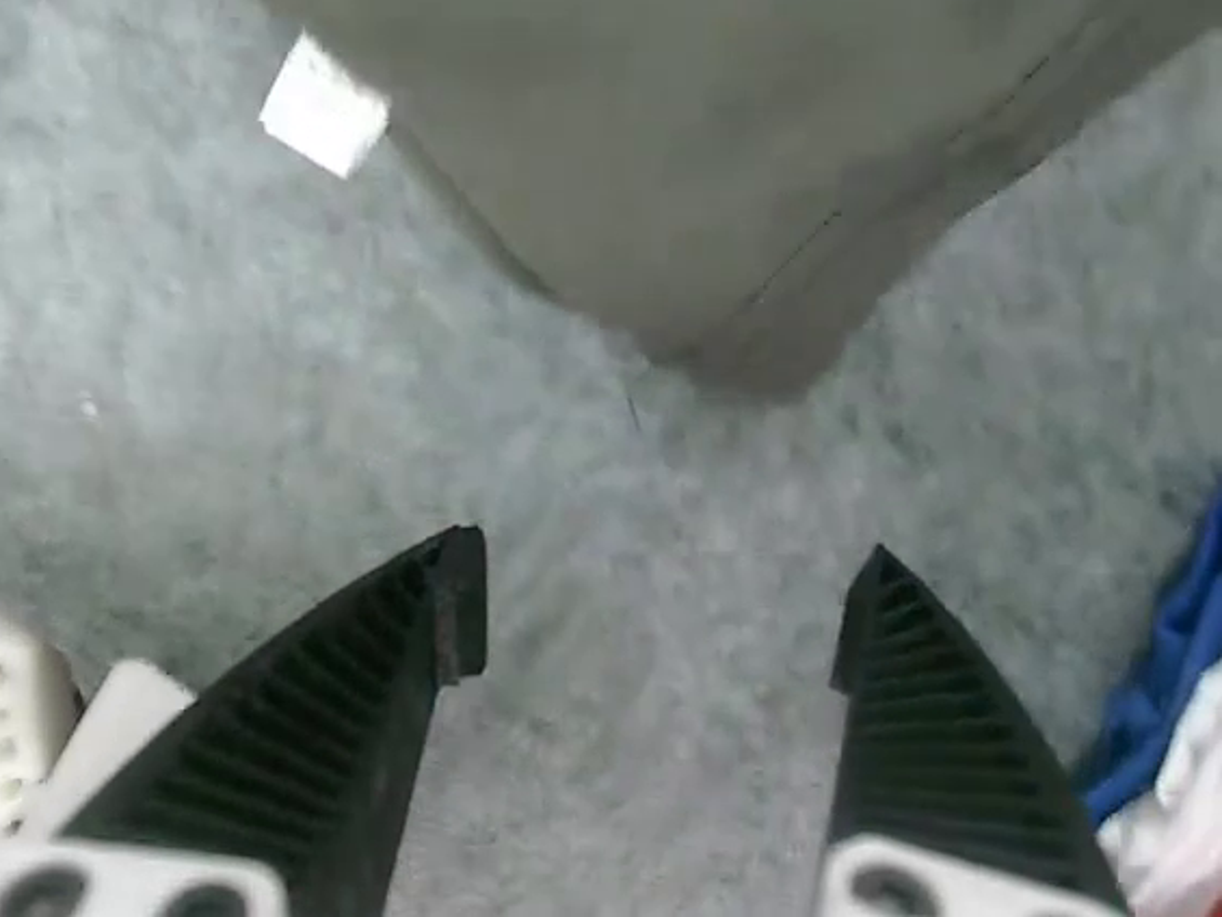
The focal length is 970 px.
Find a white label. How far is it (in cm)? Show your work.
Pixel: (325, 102)
Edges: (278, 77), (375, 142)
Apparent size = √((375 - 278)² + (142 - 77)²) = 117 px
True size ≈ 1.7 cm
Depth = focal length × true size / apparent size = 970 × 1.7 / 117 = 14.1 cm
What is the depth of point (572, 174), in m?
0.151
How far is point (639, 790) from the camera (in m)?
0.198
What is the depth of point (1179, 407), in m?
0.167
